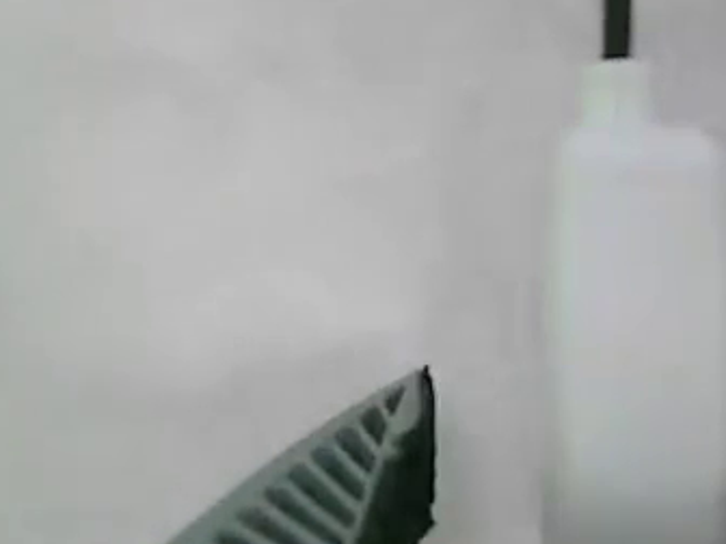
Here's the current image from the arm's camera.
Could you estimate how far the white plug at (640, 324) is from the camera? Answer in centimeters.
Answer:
About 11.2 cm
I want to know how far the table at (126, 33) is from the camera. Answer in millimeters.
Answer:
About 128 mm
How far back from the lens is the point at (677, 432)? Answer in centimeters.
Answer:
About 11.3 cm
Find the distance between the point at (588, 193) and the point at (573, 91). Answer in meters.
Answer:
About 0.017 m
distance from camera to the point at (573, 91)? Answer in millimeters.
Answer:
About 120 mm
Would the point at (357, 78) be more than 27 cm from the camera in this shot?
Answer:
No
